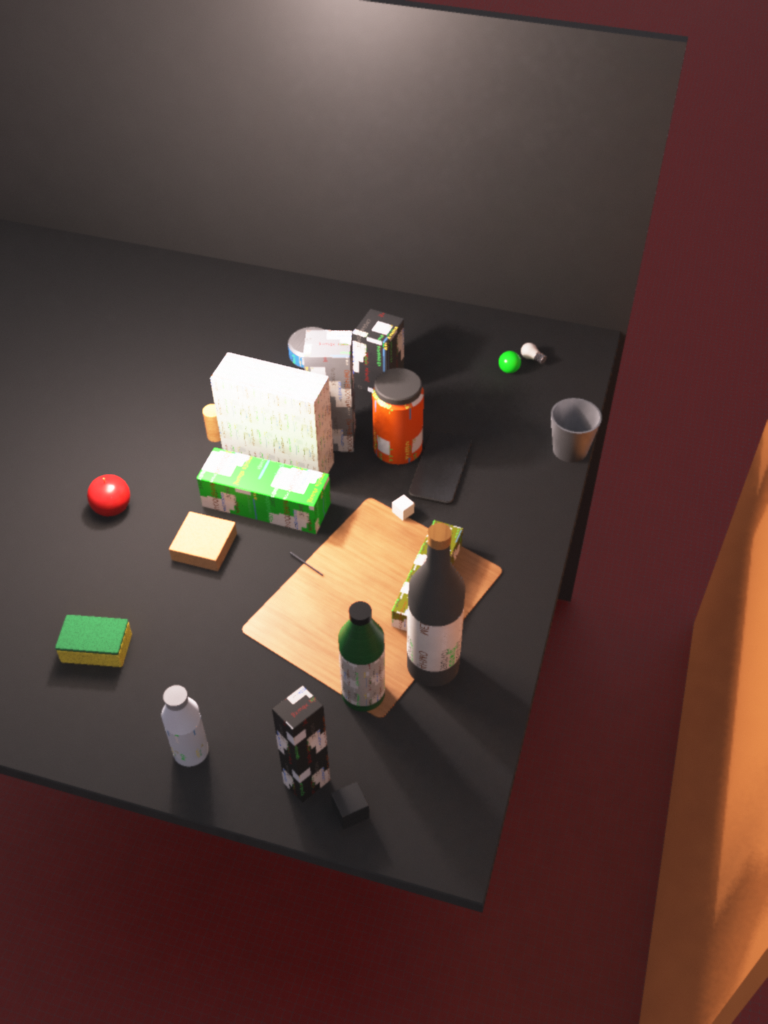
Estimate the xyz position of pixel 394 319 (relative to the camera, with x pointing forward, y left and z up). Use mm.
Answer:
(1913, -18, 336)

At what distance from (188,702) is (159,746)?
0.14m

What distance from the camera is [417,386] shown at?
5.783 ft

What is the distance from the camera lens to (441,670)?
154.0 centimetres

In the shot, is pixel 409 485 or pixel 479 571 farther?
pixel 409 485

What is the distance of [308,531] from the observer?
1760 mm

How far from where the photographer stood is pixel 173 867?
2296mm

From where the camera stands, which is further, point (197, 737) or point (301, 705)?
point (197, 737)

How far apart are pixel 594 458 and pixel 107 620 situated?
116.7cm

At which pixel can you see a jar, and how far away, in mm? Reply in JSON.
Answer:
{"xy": [398, 416], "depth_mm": 1767}

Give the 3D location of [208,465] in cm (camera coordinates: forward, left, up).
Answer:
(176.6, 28.3, 7.5)

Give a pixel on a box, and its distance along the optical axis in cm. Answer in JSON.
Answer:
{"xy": [264, 490], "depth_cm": 173.0}

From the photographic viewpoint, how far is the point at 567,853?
7.580ft

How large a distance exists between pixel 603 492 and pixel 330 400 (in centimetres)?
137.5

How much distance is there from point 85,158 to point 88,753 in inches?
48.17

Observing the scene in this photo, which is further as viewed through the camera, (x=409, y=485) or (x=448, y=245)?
(x=448, y=245)

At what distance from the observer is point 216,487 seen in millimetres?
1750

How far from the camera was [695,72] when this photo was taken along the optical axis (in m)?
4.47

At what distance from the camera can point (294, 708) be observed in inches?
52.33
